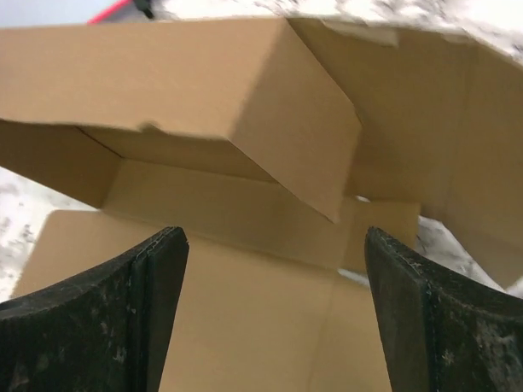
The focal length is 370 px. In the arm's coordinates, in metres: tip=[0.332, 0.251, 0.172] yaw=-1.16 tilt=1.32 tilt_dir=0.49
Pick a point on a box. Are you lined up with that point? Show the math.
Box: pixel (220, 127)
Where the gripper would land if lowered straight down: (341, 293)
Offset right in the image ≈ -0.002 m
Offset up in the image ≈ 0.024 m
Image right, in the arm's axes = (cos(yaw), sin(yaw)) = (cos(-1.16), sin(-1.16)) = (0.399, -0.917)
Image up, in the arm's axes = (-sin(yaw), cos(yaw)) = (0.917, 0.399)
Move = offset right × image right + offset up × image up = -0.002 × (0.399, -0.917) + 0.024 × (0.917, 0.399) = (0.021, 0.011) m
Goal = tip + move = (0.332, 0.251) + (0.021, 0.011) = (0.353, 0.262) m
Distance to move = √(0.021² + 0.011²) = 0.024 m
Lined up (within 0.02 m)? 0.024 ≥ 0.02, so no
